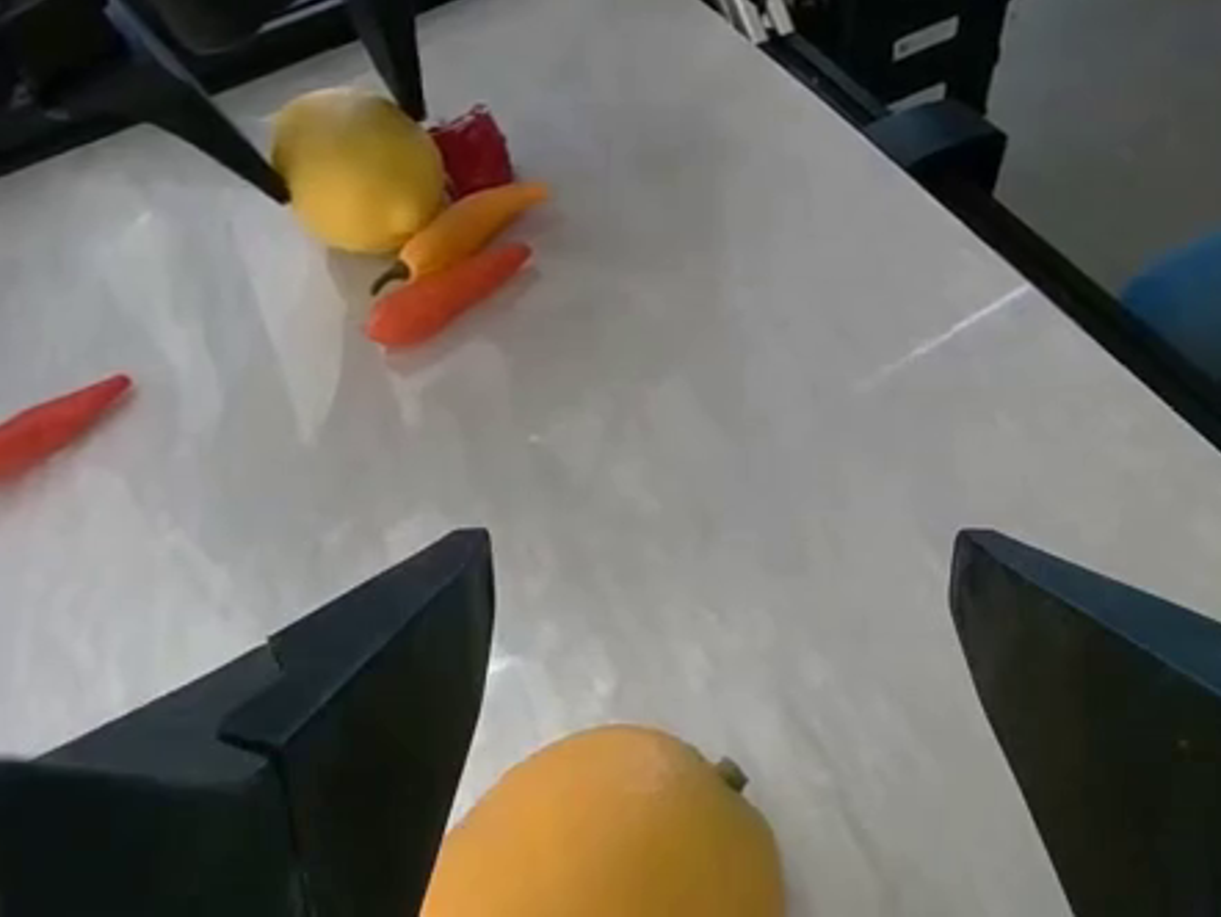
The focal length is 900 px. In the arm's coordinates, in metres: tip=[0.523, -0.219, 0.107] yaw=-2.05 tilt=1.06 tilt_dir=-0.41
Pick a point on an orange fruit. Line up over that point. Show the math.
Orange fruit: pixel (600, 821)
Going straight down, the gripper lands at: (757, 779)
Error right in the picture ≈ -0.026 m
Error up in the picture ≈ -0.011 m
Picture right, in the arm's axes = (cos(yaw), sin(yaw)) = (cos(-2.05), sin(-2.05)) = (-0.461, -0.887)
Picture up, in the arm's axes = (-sin(yaw), cos(yaw)) = (0.887, -0.461)
Move = error right * picture right + error up * picture up = -0.026 * (-0.461, -0.887) + (-0.011) * (0.887, -0.461) = (0.002, 0.028) m
Target = tip + move = (0.523, -0.219) + (0.002, 0.028) = (0.525, -0.191) m
Length of the move = sqrt(0.002^2 + 0.028^2) = 0.028 m
Lined up before the move (within 0.02 m)? 0.028 >= 0.02, so no
